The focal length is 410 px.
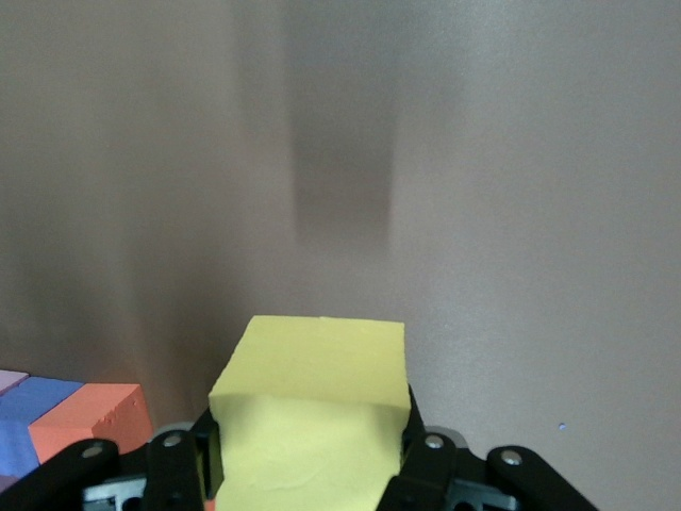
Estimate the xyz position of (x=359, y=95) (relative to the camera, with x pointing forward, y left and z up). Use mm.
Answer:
(270, -10, 108)

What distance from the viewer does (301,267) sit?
310 millimetres

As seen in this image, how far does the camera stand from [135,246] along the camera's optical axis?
13.08 inches

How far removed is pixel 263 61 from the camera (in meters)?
0.276

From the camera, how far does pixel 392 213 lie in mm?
287

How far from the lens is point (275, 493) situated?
13.1cm

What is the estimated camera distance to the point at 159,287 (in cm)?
33.9

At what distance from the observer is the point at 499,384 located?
0.305 m

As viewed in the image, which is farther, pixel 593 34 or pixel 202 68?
pixel 202 68

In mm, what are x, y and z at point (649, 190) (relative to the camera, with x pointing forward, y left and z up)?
(253, -189, 43)

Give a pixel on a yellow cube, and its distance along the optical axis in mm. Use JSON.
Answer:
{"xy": [314, 415], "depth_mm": 123}

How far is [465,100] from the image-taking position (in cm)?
25.9

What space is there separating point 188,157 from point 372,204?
0.462ft

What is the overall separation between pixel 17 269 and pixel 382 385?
14.95 inches

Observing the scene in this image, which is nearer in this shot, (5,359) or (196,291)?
(196,291)

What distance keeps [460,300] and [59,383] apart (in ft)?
1.214

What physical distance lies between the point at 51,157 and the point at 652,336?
0.463 m

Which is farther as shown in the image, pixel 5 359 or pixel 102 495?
pixel 5 359
